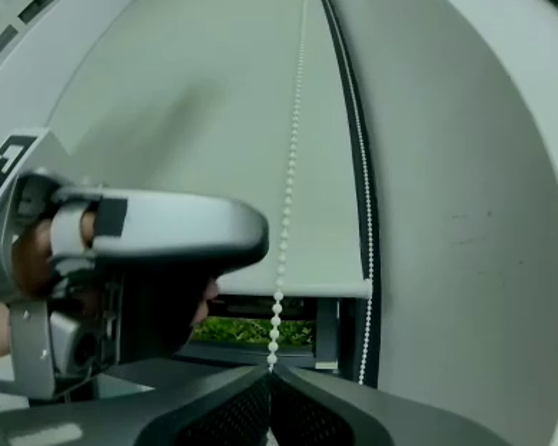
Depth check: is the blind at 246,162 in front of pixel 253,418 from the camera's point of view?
No

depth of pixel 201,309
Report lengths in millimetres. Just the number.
118

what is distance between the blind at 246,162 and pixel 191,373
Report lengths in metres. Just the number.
0.326

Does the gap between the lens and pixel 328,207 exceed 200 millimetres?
Yes

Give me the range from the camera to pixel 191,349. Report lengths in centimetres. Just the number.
28.3

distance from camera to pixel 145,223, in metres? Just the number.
0.085

